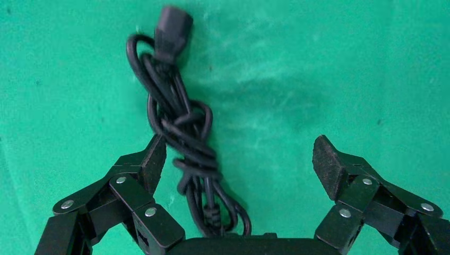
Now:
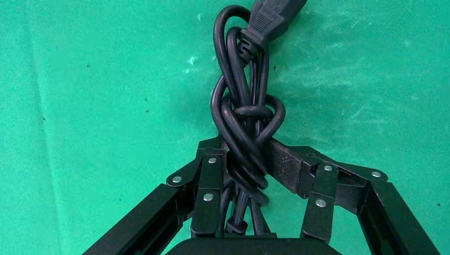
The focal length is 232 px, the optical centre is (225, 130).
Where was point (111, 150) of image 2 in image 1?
[72, 159]
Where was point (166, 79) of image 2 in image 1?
[115, 88]
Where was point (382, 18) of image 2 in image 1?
[293, 18]
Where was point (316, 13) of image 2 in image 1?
[238, 18]
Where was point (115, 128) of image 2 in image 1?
[73, 138]
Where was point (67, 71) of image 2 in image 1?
[18, 89]
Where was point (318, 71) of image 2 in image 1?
[248, 68]
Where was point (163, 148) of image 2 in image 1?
[121, 151]
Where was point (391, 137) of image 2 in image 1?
[316, 119]
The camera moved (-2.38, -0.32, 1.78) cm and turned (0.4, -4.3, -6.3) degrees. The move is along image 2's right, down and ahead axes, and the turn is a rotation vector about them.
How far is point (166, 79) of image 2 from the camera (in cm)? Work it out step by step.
Match in image 1: (115, 88)
Lens distortion: small
Corrected for the turn = (115, 88) rotated by (-0.4, 4.3, 6.3) degrees = (141, 80)
Disparity in x = 141 - 166 = -25 px
Pixels from centre = 141 - 225 = -84 px
Depth = (focal length * move right - pixels from centre * move ahead) / disparity = (232 * (-2.38) - (-84) * 1.78) / (-25) = (-552.16 - (-149.52)) / (-25) = -402.64 / (-25) = 16.1 cm
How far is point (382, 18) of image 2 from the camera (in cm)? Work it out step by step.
Match in image 1: (293, 18)
Lens distortion: small
Corrected for the turn = (293, 18) rotated by (-0.4, 4.3, 6.3) degrees = (324, 26)
Disparity in x = 324 - 382 = -58 px
Pixels from centre = 324 - 225 = 99 px
Depth = (focal length * move right - pixels from centre * move ahead) / disparity = (232 * (-2.38) - 99 * 1.78) / (-58) = (-552.16 - 176.22) / (-58) = -728.38 / (-58) = 12.6 cm
